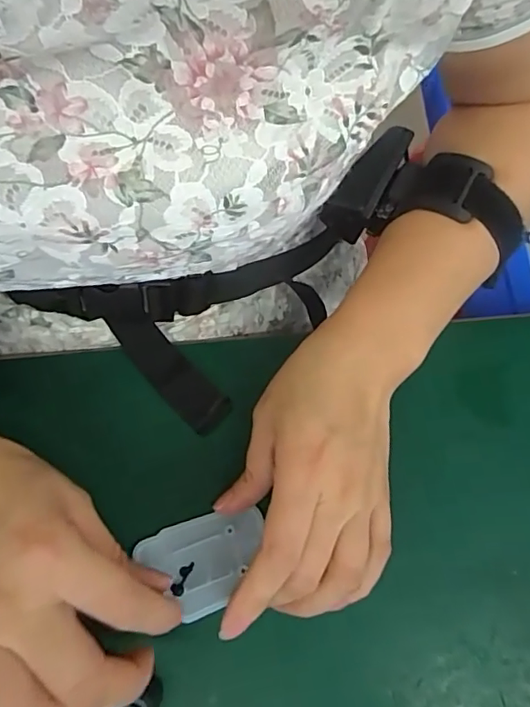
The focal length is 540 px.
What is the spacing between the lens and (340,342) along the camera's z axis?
25.8 centimetres

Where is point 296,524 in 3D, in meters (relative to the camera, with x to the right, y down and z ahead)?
(0.013, 0.072, 0.227)

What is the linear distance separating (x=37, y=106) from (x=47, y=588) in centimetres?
17.0

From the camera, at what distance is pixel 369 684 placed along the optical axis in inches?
10.09

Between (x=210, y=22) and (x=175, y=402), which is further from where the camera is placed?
(x=175, y=402)

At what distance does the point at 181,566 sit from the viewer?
0.905 feet

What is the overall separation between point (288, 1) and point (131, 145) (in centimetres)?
6.7

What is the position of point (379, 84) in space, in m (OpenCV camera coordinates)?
(0.039, -0.092, 0.184)

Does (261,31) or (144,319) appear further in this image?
(144,319)

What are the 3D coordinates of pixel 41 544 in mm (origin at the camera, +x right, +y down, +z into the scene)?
(-83, 72, 202)

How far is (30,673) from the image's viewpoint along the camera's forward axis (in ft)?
0.62

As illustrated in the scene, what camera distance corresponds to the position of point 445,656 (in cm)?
25.8

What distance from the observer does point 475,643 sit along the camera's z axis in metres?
0.26

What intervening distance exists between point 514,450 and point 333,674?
14.7 cm

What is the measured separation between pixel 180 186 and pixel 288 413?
4.41 inches

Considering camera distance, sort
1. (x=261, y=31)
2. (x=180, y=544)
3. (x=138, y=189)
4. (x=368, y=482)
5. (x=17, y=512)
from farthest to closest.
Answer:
(x=180, y=544)
(x=368, y=482)
(x=17, y=512)
(x=138, y=189)
(x=261, y=31)

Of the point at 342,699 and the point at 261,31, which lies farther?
the point at 342,699

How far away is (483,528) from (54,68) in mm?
276

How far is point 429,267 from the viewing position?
0.875ft

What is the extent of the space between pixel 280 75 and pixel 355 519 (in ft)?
0.60

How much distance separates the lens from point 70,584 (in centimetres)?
20.2

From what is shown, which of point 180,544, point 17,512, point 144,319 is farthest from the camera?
point 144,319

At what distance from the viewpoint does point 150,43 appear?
0.542ft
